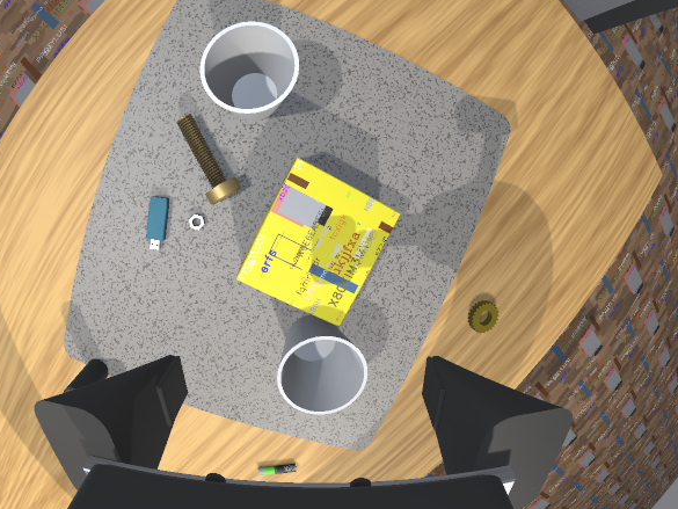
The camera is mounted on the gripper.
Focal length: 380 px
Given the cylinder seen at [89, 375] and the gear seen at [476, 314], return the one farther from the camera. gear
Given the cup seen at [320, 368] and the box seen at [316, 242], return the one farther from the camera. cup
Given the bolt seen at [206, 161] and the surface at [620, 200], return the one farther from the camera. surface at [620, 200]
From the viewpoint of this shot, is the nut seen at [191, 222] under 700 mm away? yes
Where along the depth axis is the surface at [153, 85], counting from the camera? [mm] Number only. 296
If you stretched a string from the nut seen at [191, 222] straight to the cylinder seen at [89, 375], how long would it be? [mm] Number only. 187
